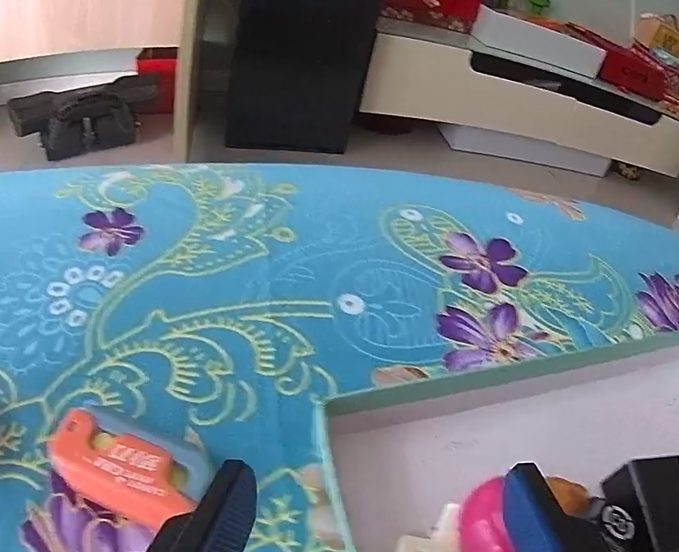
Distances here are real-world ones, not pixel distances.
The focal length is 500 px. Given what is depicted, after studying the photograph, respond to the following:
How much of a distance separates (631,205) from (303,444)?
5.612 ft

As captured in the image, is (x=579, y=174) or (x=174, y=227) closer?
(x=174, y=227)

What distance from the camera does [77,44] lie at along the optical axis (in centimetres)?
110.6

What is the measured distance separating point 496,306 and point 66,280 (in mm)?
263

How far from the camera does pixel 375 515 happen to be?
0.636 feet

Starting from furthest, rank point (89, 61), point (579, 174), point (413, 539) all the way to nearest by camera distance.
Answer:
1. point (579, 174)
2. point (89, 61)
3. point (413, 539)

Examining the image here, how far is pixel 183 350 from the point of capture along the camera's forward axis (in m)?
0.242

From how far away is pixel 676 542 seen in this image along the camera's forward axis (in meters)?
0.168

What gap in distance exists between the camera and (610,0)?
1441 millimetres

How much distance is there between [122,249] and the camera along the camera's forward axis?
280 millimetres

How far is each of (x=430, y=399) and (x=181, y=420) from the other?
117 mm

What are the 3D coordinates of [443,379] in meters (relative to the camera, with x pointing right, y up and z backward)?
(0.048, -0.047, -0.222)

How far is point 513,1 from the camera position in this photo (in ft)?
4.649

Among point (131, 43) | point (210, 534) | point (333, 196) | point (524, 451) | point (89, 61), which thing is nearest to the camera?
point (210, 534)

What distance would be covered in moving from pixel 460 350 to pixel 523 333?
0.161ft

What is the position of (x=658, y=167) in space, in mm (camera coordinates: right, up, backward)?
(1180, 445, -1565)

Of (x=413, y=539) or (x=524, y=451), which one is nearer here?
(x=413, y=539)

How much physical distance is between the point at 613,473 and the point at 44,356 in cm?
29.5

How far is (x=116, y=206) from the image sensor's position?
306 millimetres

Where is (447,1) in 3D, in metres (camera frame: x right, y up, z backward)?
(0.289, 0.794, -1.242)

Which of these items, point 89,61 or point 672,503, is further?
point 89,61

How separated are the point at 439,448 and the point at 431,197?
0.211 meters

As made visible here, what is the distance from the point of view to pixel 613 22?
150.8cm
